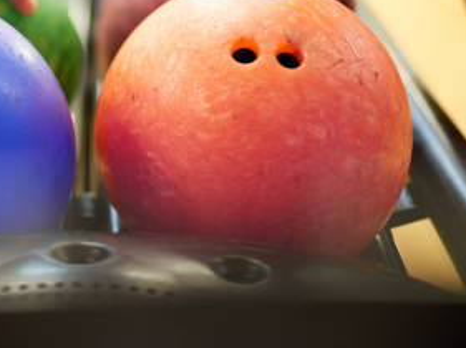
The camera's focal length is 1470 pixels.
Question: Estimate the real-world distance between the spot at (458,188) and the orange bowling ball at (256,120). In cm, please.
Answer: 19.3 centimeters

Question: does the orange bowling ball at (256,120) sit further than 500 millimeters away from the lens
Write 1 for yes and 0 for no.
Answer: 1

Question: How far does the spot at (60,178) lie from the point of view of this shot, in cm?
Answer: About 99.9 centimeters.

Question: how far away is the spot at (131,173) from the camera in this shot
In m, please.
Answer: It's roughly 1.011 meters from the lens.

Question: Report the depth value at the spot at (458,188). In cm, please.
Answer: Looks like 106.5 centimeters.

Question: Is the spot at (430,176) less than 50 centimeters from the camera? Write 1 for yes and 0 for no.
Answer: 0

